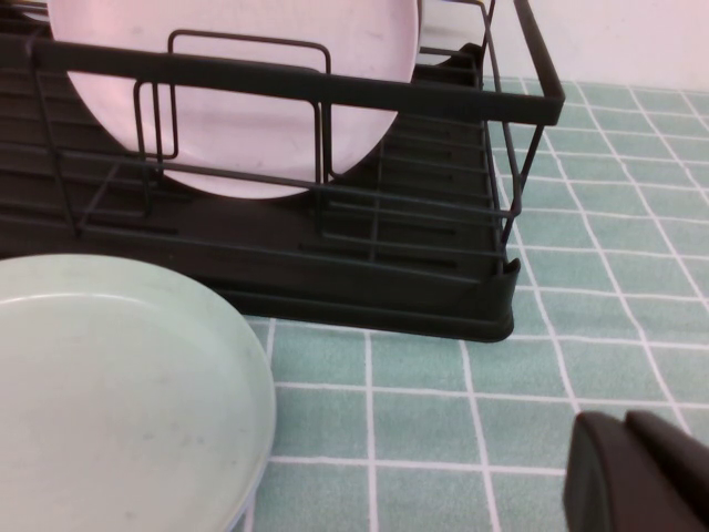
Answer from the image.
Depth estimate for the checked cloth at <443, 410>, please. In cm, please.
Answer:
31.8 cm
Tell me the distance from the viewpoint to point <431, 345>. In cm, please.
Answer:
34.8 cm
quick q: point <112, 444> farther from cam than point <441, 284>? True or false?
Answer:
false
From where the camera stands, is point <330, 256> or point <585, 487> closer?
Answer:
point <585, 487>
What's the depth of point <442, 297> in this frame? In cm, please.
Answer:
35.9 cm
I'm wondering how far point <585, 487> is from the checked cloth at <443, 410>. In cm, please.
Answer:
21.6 cm
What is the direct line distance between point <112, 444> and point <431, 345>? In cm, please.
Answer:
16.0 cm
